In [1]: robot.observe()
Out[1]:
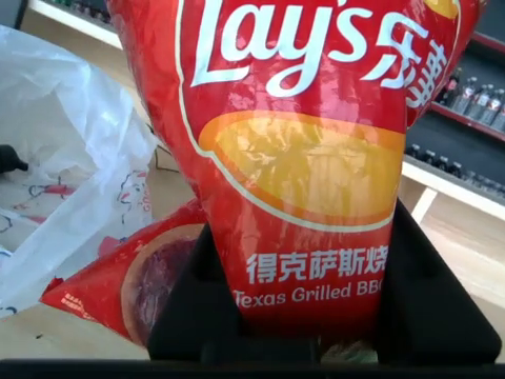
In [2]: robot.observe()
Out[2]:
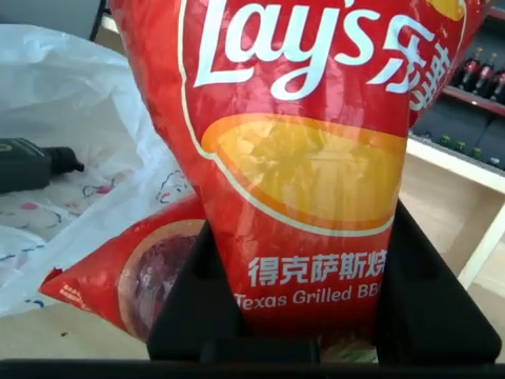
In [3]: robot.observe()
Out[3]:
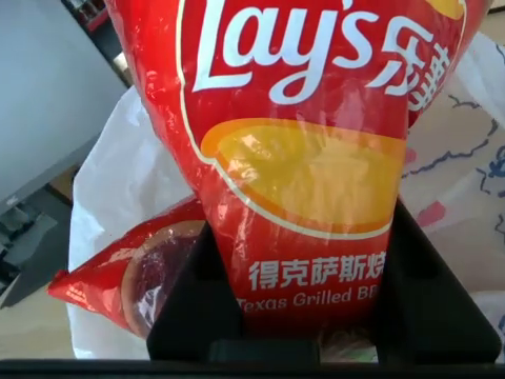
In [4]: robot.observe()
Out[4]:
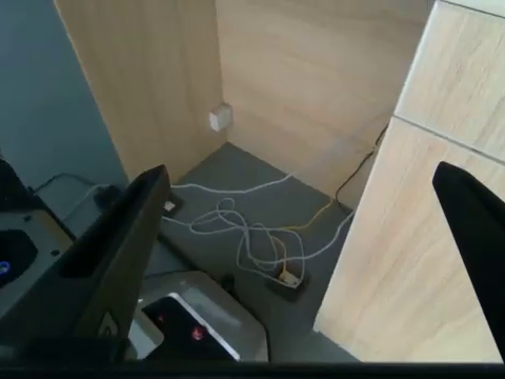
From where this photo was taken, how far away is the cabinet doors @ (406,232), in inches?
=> 20.6
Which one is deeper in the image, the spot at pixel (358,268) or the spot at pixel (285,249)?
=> spot at pixel (285,249)
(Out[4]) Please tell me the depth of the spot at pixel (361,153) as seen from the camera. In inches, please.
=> 44.4
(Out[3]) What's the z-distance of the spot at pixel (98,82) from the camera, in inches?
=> 20.1
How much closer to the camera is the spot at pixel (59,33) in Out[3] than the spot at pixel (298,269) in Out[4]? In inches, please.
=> 27.8
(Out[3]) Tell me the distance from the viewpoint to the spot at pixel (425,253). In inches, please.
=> 3.1
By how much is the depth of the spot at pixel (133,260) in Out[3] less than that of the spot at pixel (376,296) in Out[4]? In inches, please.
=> 23.4
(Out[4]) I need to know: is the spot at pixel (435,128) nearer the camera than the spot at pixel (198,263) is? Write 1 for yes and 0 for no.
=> 1
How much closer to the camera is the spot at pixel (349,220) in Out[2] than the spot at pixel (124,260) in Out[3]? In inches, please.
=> 1.4
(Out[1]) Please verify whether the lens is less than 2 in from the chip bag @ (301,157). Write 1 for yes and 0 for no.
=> 0
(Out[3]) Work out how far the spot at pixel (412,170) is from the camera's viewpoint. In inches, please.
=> 11.6
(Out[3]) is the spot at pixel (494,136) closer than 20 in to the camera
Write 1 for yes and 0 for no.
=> 1
